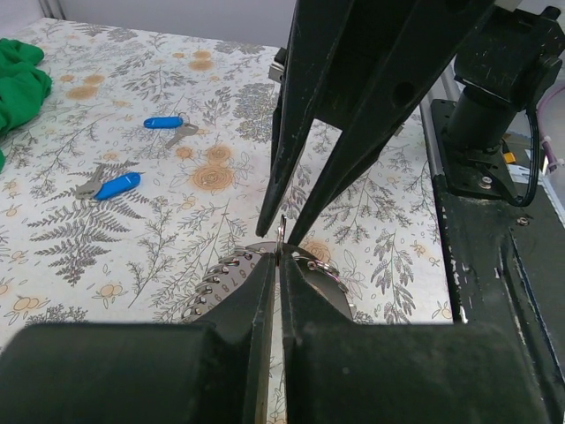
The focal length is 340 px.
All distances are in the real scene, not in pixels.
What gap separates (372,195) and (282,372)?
0.666 feet

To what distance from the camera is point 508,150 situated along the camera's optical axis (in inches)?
16.92

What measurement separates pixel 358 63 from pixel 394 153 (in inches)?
11.84

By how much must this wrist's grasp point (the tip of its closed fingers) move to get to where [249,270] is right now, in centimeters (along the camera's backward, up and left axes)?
(-2.0, -0.8, 1.4)

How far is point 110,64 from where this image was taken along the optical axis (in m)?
0.54

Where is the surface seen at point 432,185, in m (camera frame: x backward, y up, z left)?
(-0.383, 0.035, -0.165)

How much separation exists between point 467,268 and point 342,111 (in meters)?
0.22

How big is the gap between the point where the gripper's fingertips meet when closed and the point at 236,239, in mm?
164

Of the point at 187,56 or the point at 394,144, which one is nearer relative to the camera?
the point at 394,144

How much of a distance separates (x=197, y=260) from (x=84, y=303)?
89 millimetres

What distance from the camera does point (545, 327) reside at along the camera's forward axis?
0.26m

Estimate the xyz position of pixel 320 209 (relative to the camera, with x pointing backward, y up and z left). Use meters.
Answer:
(-0.148, 0.003, -0.016)

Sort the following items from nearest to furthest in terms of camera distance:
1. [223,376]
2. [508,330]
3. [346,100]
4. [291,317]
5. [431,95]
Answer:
[223,376] → [291,317] → [346,100] → [508,330] → [431,95]

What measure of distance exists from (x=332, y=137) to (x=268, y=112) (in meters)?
0.10

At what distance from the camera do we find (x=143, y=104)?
1.502 ft

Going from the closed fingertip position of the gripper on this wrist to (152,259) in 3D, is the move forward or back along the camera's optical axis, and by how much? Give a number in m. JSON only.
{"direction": "forward", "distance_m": 0.140}

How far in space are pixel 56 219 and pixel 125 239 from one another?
7.2 centimetres

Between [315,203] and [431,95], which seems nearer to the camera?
[315,203]

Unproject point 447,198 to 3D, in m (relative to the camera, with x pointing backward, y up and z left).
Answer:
(-0.359, 0.019, -0.171)

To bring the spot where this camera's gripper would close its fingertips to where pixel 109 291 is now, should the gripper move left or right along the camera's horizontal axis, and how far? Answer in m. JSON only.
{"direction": "left", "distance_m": 0.133}

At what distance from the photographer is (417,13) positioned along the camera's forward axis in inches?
4.32

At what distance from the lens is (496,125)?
37.4 cm

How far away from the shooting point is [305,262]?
0.531 ft

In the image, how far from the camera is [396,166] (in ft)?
1.30

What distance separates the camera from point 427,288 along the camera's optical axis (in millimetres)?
284

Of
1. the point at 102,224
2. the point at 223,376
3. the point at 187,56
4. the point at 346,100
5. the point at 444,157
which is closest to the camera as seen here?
the point at 223,376
